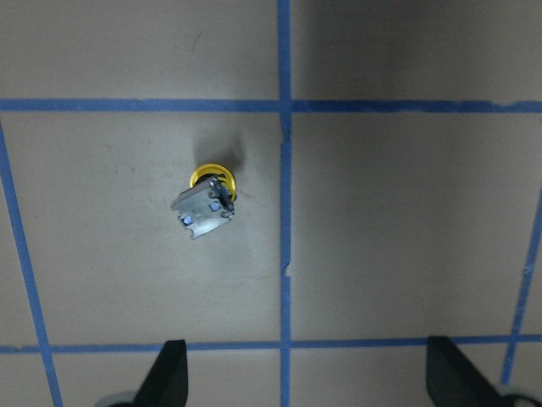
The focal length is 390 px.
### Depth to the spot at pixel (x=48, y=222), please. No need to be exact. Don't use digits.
Twenty-nine centimetres

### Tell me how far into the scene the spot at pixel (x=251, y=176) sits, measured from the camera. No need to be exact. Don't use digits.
Twenty-nine centimetres

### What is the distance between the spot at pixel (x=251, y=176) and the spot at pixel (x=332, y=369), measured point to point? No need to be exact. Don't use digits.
Nineteen centimetres

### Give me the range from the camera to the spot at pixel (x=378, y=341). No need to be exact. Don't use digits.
Thirty-four centimetres

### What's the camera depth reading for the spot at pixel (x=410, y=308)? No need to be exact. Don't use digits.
Thirty-three centimetres

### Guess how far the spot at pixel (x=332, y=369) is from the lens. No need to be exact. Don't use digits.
Thirty-five centimetres

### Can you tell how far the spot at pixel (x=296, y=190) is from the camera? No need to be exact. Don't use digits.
Twenty-nine centimetres

